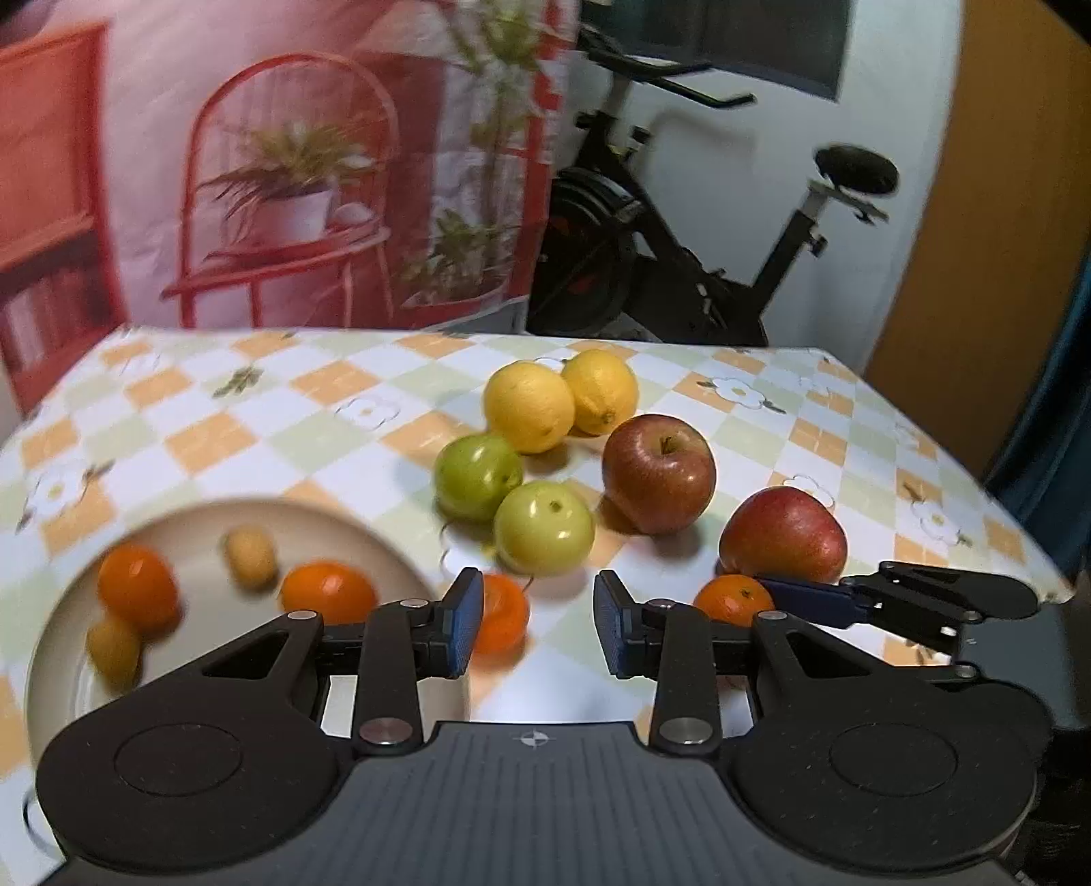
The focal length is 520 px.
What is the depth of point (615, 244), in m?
1.272
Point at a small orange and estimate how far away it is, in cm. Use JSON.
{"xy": [729, 598], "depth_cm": 20.2}
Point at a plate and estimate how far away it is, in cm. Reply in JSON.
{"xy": [308, 540], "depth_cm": 22.7}
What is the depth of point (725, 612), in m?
0.198
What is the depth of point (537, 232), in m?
1.272
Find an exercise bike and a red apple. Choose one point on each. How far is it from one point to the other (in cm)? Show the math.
Exercise bike: pixel (592, 278), depth ≈ 136.7 cm
Red apple: pixel (656, 463), depth ≈ 26.0 cm
Offset in the image plane ≈ 51.8 cm
Depth offset = 136.7 - 26.0 = 110.7 cm
Distance = sqrt(offset in the image plane^2 + depth offset^2) = sqrt(51.8^2 + 110.7^2) = 122.2 cm
